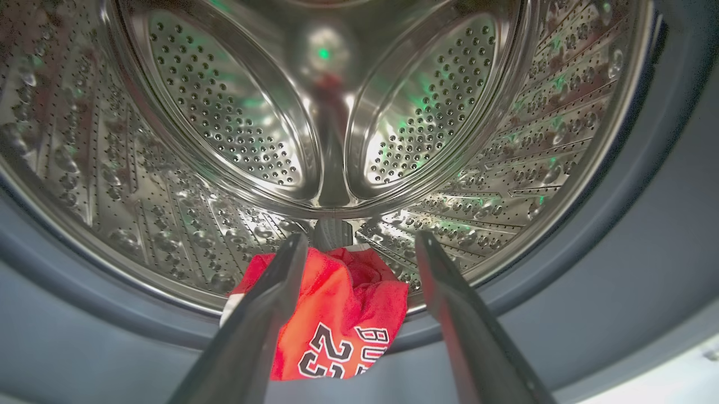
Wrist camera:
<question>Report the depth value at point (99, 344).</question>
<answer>15.3 cm</answer>
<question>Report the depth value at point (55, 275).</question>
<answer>15.7 cm</answer>
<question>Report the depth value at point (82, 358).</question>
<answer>14.3 cm</answer>
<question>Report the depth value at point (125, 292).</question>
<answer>18.2 cm</answer>
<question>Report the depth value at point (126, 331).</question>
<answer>16.7 cm</answer>
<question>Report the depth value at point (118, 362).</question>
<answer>15.4 cm</answer>
